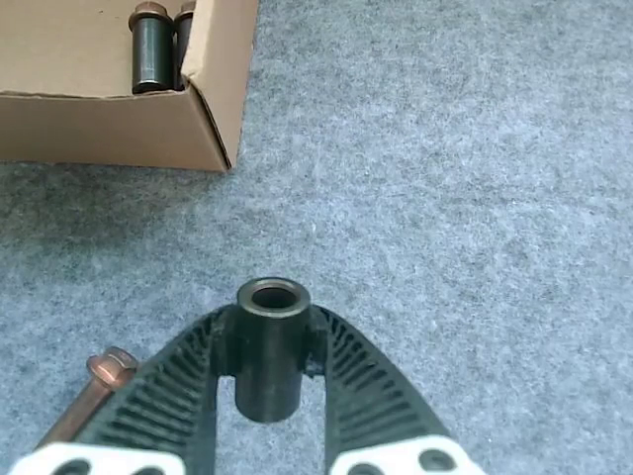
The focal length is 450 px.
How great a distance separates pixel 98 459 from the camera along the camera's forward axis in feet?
0.24

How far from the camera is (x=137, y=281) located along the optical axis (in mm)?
185

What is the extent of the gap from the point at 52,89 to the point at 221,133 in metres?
0.10

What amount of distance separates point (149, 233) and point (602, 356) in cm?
18.7

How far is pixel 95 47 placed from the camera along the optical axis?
0.713ft

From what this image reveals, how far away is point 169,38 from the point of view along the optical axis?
0.637 feet

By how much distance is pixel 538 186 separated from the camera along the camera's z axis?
194 mm

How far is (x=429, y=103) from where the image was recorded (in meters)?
0.21

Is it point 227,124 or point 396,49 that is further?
point 396,49

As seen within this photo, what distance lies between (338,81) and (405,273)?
0.311ft

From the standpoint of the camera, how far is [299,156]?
7.83 inches

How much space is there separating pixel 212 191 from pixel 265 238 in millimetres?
32

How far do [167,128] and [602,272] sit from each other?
17.8 cm

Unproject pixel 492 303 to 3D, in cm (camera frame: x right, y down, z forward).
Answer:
(7.3, 2.8, 17.9)

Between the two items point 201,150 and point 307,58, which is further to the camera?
point 307,58

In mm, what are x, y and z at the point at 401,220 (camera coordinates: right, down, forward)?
(39, -5, 190)

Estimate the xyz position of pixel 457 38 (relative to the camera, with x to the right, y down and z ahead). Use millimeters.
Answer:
(71, -93, 216)

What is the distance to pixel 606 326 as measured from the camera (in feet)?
0.58

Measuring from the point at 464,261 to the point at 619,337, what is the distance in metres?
0.07

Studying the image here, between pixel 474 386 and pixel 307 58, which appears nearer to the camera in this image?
pixel 474 386

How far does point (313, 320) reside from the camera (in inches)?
4.58
